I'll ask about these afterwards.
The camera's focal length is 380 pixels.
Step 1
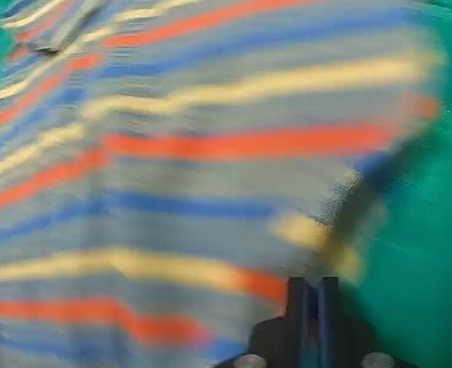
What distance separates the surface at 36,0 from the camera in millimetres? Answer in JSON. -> {"estimate_mm": 323}
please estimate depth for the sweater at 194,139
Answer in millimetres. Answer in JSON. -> {"estimate_mm": 156}
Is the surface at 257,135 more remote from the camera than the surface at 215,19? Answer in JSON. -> {"estimate": false}
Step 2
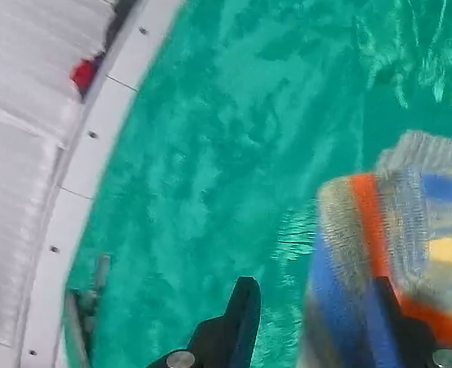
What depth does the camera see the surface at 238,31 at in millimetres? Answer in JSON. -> {"estimate_mm": 411}
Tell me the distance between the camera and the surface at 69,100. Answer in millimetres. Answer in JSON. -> {"estimate_mm": 2349}
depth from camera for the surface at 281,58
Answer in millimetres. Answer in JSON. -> {"estimate_mm": 298}
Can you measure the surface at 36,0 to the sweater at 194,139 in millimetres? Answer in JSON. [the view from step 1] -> {"estimate_mm": 303}
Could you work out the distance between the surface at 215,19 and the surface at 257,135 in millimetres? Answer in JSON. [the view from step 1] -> {"estimate_mm": 77}
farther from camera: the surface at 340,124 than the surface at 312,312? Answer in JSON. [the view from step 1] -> {"estimate": true}
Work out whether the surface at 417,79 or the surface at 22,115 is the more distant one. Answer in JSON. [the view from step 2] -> {"estimate": "surface at 22,115"}
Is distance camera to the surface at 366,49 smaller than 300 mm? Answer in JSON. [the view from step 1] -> {"estimate": true}
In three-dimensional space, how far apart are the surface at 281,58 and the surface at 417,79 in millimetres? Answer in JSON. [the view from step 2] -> {"estimate_mm": 149}
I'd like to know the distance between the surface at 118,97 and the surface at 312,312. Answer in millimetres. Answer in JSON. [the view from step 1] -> {"estimate_mm": 144}
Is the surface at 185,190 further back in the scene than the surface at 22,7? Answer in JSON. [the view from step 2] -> {"estimate": false}
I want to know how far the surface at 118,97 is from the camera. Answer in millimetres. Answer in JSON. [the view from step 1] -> {"estimate_mm": 191}
